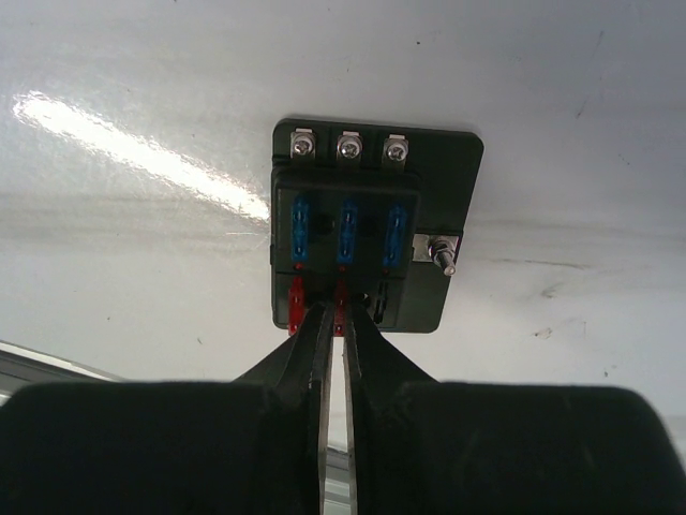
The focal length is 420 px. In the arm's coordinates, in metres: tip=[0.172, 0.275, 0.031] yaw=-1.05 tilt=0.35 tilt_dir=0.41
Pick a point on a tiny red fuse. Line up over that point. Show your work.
Tiny red fuse: pixel (296, 294)
Where the gripper would land: (329, 275)
Offset right in the image ≈ -0.011 m
Offset up in the image ≈ 0.007 m, after correcting for the viewing angle (in raw pixels, the point is below the landing spot)
Image right, in the arm's axes = (cos(yaw), sin(yaw)) = (cos(-1.05), sin(-1.05)) = (0.498, -0.867)
Image up, in the arm's axes = (-sin(yaw), cos(yaw)) = (0.867, 0.498)
Move = offset right × image right + offset up × image up = -0.011 × (0.498, -0.867) + 0.007 × (0.867, 0.498) = (0.001, 0.013) m
Target = tip + move = (0.172, 0.275) + (0.001, 0.013) = (0.173, 0.288) m
Length of the move = √(0.001² + 0.013²) = 0.013 m
Already lined up (within 0.02 m)? 0.013 < 0.02, so yes
